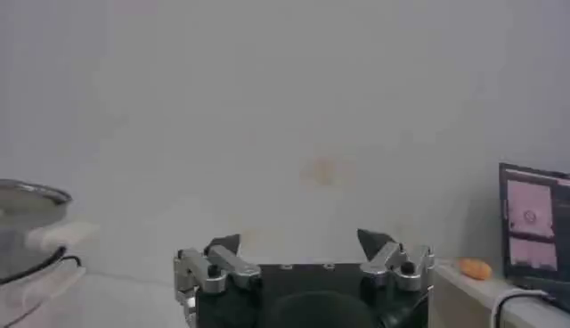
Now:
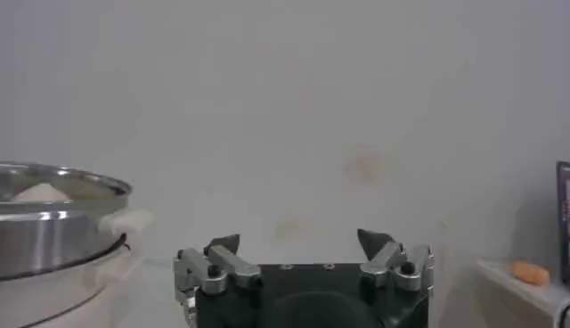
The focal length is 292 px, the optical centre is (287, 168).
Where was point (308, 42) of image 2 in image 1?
[264, 47]
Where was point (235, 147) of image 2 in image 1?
[191, 153]
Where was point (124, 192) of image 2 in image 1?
[63, 202]
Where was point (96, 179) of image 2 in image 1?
[31, 189]
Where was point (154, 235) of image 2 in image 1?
[106, 246]
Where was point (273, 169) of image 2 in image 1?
[231, 175]
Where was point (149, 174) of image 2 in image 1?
[100, 181]
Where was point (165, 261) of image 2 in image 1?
[118, 272]
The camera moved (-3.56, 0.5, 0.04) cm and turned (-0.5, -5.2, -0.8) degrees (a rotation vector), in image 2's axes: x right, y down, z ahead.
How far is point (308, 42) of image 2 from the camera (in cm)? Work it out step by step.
In image 1: (264, 47)
Lens distortion: small
Without the rotation = (264, 47) rotated by (0.5, 5.2, 0.8) degrees = (292, 44)
Disparity in x = 292 - 308 = -16 px
Pixels from centre = 292 - 287 = 5 px
Depth = (focal length · move right - pixels from centre · move ahead) / disparity = (292 · (-3.56) - 5 · 0.04) / (-16) = (-1039.52 - 0.2) / (-16) = -1039.72 / (-16) = 65.0 cm
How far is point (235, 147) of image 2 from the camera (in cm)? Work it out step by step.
In image 1: (191, 153)
Lens distortion: small
Without the rotation = (191, 153) rotated by (0.5, 5.2, 0.8) degrees = (220, 150)
Disparity in x = 220 - 235 = -15 px
Pixels from centre = 220 - 287 = -67 px
Depth = (focal length · move right - pixels from centre · move ahead) / disparity = (292 · (-3.56) - (-67) · 0.04) / (-15) = (-1039.52 - (-2.68)) / (-15) = -1036.84 / (-15) = 69.1 cm
